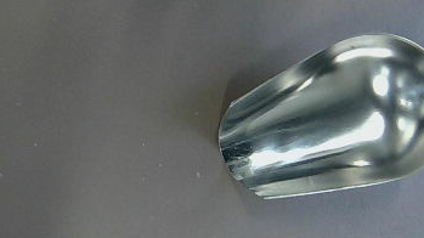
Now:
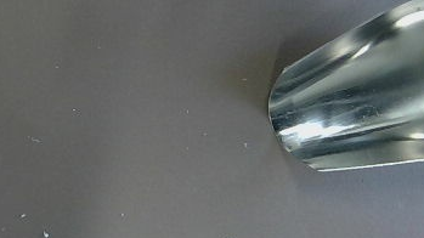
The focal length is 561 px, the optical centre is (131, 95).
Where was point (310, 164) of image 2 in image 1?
[257, 192]
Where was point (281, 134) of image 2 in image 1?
[230, 163]
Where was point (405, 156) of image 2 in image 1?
[344, 182]
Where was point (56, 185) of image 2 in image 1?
[19, 216]
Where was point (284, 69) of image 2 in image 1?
[233, 103]
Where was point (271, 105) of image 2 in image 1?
[221, 136]
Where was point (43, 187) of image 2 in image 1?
[6, 219]
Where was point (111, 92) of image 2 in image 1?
[70, 127]
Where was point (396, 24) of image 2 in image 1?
[335, 60]
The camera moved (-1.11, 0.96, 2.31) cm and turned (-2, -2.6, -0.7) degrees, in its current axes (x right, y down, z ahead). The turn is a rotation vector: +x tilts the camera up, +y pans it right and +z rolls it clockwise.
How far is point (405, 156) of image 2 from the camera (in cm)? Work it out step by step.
In image 1: (344, 182)
Lens distortion: small
Corrected for the turn = (344, 182) rotated by (2, 2.6, 0.7) degrees = (372, 166)
Shift in x = 372 - 405 = -33 px
Pixels from centre = 372 - 131 = 241 px
Depth = (focal length × move right - pixels from centre × move ahead) / shift = (561 × (-1.11) - 241 × 2.31) / (-33) = (-622.71 - 556.71) / (-33) = -1179.42 / (-33) = 35.7 cm
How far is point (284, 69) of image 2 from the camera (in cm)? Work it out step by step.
In image 1: (233, 103)
Lens distortion: small
Corrected for the turn = (233, 103) rotated by (2, 2.6, 0.7) degrees = (260, 85)
Shift in x = 260 - 284 = -24 px
Pixels from centre = 260 - 131 = 129 px
Depth = (focal length × move right - pixels from centre × move ahead) / shift = (561 × (-1.11) - 129 × 2.31) / (-24) = (-622.71 - 297.99) / (-24) = -920.7 / (-24) = 38.4 cm
